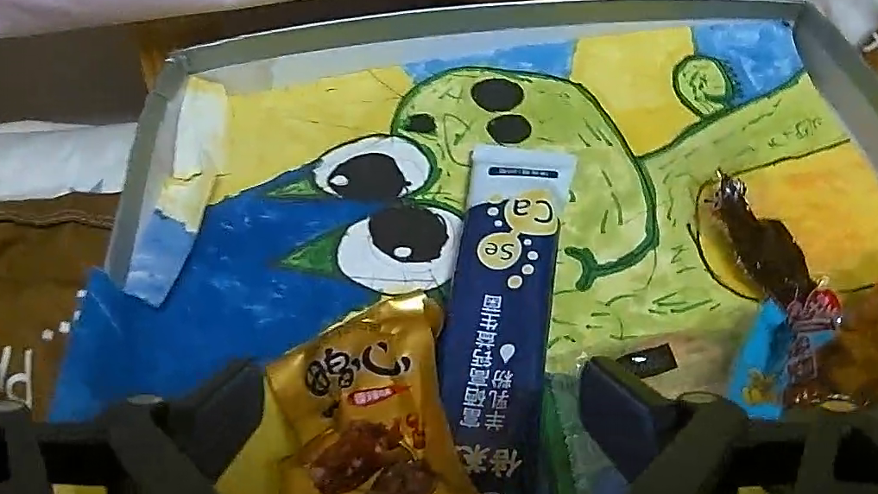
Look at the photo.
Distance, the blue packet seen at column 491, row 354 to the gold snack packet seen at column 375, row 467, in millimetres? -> 55 millimetres
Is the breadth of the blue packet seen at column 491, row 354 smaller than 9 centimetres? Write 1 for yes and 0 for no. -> 1
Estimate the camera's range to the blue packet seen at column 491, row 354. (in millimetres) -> 211 millimetres
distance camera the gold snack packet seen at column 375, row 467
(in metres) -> 0.19 metres
